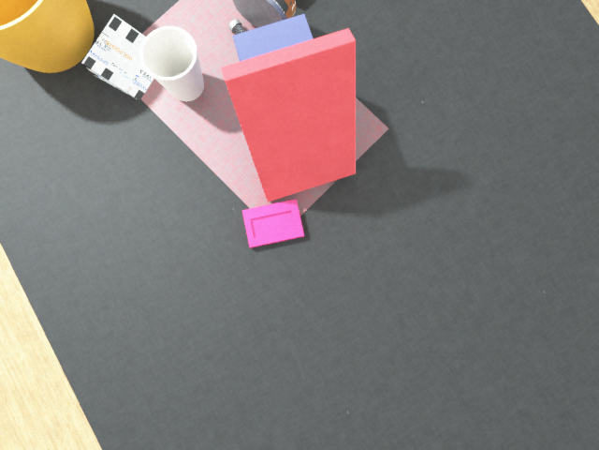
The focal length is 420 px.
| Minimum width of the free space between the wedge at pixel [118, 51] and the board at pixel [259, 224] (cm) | 22 |
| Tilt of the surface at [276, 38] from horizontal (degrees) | 0 |
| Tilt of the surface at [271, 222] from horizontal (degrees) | 0 |
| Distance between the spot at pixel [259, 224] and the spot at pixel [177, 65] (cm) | 25 |
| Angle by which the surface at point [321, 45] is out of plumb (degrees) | 68 |
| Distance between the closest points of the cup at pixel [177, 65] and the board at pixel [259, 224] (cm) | 17 |
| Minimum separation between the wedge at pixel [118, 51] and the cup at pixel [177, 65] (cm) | 2 |
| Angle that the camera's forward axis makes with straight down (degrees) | 7 |
